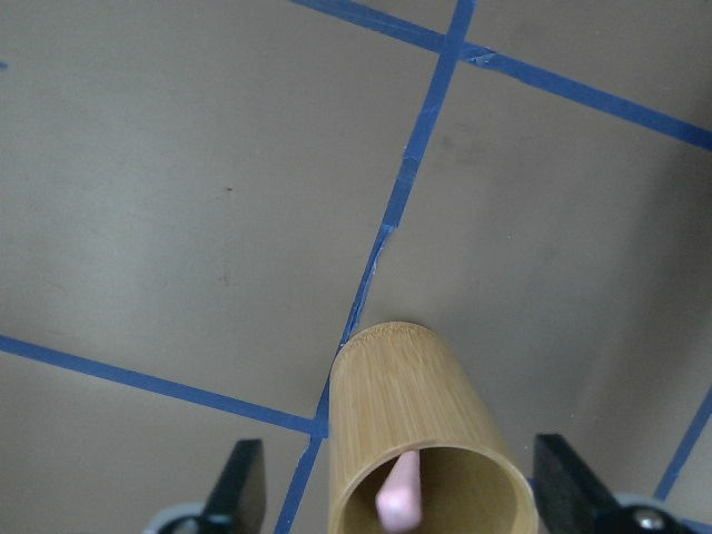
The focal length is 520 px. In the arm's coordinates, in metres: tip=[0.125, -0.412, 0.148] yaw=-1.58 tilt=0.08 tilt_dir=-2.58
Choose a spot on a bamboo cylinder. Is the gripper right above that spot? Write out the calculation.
Bamboo cylinder: at (404, 395)
Where the gripper would land: (367, 317)
Error right in the image: about 0.011 m
Error up in the image: about -0.010 m
Image right, in the arm's axes = (cos(yaw), sin(yaw)) = (cos(-1.58), sin(-1.58)) = (-0.009, -1.000)
Image up, in the arm's axes = (-sin(yaw), cos(yaw)) = (1.000, -0.009)
Move = error right * image right + error up * image up = 0.011 * (-0.009, -1.000) + (-0.010) * (1.000, -0.009) = (-0.010, -0.011) m
Goal = tip + move = (0.125, -0.412) + (-0.010, -0.011) = (0.115, -0.423) m
Distance to move = sqrt((-0.010)^2 + (-0.011)^2) = 0.015 m
Lined up (within 0.02 m)? 0.015 < 0.02, so yes
